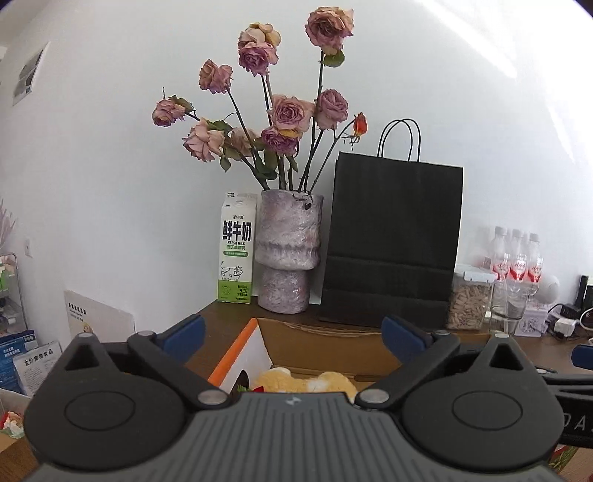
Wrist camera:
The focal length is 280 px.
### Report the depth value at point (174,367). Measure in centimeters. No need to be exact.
7 centimeters

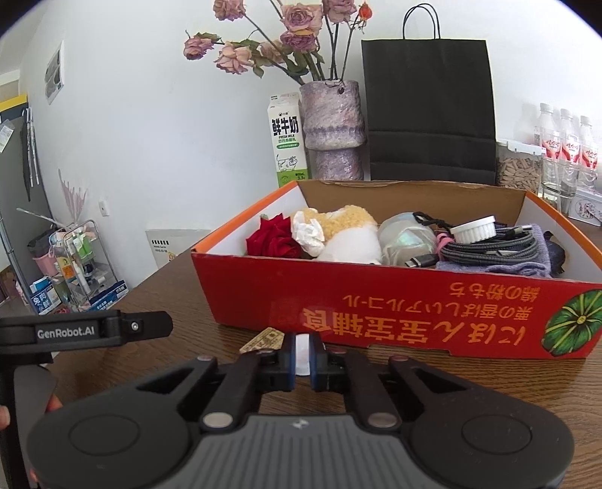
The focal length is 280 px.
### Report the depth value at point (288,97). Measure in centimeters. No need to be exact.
54 centimeters

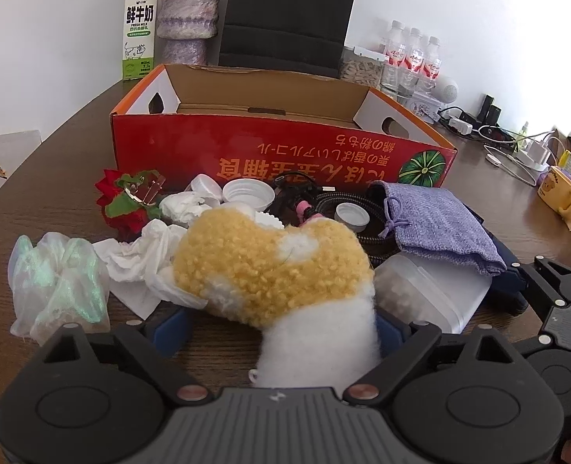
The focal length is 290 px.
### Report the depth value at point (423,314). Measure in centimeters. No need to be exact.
14 centimeters

